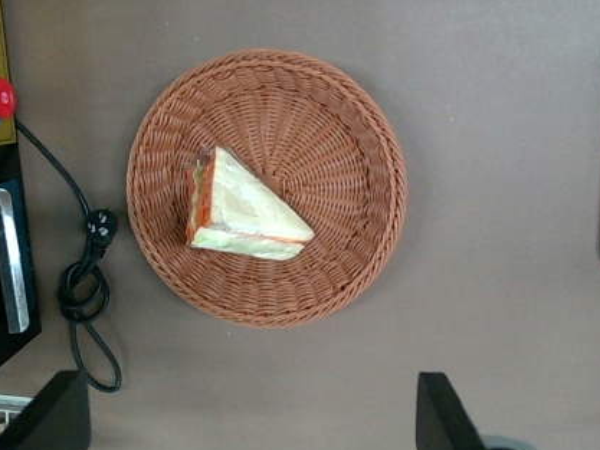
The Euclidean distance from the surface at (130, 253) to the surface at (206, 317) measures 5in.
The surface at (567, 81) is farther from the camera than the surface at (26, 413) by 18in.
The distance between the camera and the surface at (216, 285) comes out to 25in.
The surface at (571, 49) sits 23in from the camera.
